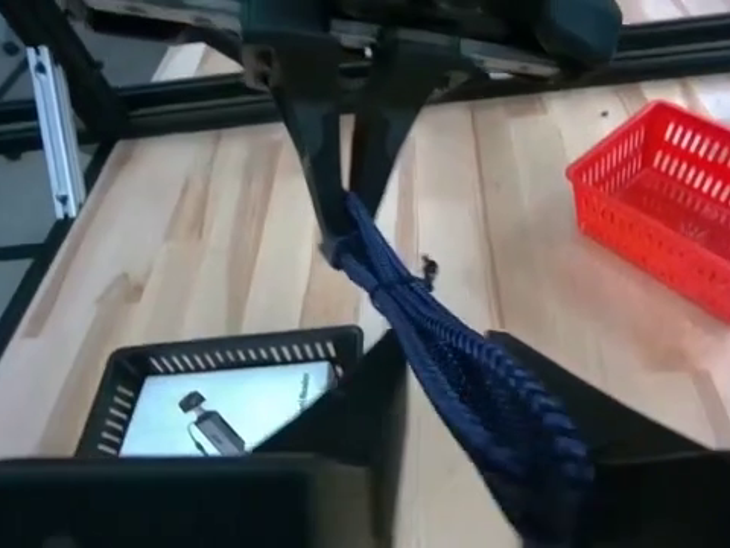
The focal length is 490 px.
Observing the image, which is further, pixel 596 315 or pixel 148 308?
pixel 148 308

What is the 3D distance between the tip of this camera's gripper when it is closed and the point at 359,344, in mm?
183

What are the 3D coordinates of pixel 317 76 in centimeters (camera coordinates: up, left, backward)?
(6.4, 1.5, -16.4)

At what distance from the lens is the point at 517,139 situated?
44.0cm

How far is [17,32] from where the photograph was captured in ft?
1.501

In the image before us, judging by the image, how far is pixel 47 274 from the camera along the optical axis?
0.446 metres

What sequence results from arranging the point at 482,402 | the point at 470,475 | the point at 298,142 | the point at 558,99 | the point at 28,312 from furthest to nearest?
the point at 558,99 → the point at 28,312 → the point at 470,475 → the point at 298,142 → the point at 482,402

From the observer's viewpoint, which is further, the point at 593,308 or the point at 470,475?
the point at 593,308

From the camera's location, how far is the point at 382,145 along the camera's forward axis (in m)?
0.182

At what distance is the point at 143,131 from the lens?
1.780 feet

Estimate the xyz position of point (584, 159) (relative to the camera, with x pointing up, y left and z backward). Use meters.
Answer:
(0.079, -0.151, -0.328)

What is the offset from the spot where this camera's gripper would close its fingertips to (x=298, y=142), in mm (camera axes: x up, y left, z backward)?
(64, 43, -69)

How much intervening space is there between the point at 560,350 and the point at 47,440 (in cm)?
34.3

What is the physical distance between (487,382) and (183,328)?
331 mm

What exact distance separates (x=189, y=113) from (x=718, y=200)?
1.617ft

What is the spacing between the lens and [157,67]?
2.012 feet

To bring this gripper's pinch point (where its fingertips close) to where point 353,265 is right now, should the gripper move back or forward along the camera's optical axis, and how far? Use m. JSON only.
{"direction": "forward", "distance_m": 0.060}

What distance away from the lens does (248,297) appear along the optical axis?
15.27 inches

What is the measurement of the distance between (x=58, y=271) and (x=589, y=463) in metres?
0.481

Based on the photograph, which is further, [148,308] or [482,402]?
[148,308]

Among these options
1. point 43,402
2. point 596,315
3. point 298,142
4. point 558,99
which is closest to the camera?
point 298,142

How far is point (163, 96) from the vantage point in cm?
55.4

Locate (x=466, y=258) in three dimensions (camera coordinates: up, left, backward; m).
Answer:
(0.012, -0.077, -0.370)

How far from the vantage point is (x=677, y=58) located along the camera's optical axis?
1.458 ft

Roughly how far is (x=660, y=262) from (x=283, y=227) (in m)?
0.289

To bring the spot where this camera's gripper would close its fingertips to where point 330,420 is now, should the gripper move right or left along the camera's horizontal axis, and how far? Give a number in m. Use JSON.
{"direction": "left", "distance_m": 0.025}
